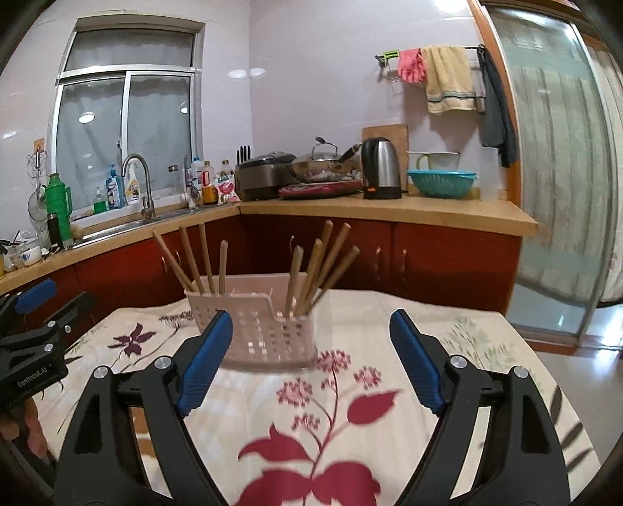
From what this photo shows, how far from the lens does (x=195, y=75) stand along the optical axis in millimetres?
1279

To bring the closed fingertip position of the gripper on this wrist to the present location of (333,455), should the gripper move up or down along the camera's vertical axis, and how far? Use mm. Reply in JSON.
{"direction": "down", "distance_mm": 197}

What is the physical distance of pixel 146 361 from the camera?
344 millimetres

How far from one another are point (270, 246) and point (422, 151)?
2.798 feet

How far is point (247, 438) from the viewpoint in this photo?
221mm

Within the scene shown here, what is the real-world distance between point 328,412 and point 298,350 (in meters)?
0.104

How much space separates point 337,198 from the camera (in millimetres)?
973

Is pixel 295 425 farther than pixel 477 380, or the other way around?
pixel 295 425

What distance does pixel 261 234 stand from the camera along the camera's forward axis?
3.410 feet

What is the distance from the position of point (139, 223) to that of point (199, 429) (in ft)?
3.414

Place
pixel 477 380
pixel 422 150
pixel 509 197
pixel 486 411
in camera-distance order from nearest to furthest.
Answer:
pixel 477 380 → pixel 486 411 → pixel 509 197 → pixel 422 150

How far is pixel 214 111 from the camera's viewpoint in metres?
1.408

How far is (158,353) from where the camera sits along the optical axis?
372mm

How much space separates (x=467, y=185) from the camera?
2.446 ft

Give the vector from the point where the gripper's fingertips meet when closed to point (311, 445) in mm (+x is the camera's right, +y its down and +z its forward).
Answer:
(-2, 193, 85)

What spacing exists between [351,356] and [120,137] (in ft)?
5.508

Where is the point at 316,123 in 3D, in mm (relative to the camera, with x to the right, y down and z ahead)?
(29, -776, 1328)

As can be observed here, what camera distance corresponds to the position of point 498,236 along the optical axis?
18.28 inches

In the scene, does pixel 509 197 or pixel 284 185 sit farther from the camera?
pixel 284 185

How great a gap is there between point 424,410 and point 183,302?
2.222 ft

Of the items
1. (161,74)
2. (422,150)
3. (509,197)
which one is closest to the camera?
(509,197)

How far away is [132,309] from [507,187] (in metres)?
1.482

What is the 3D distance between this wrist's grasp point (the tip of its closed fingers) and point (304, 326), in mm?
202

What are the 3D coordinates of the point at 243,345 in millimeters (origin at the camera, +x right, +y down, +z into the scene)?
(-102, 142, 329)

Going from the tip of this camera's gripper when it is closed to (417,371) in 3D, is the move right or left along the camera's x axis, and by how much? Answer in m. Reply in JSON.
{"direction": "right", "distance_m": 0.042}

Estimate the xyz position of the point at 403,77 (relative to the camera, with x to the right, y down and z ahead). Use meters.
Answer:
(0.412, -0.782, 0.816)
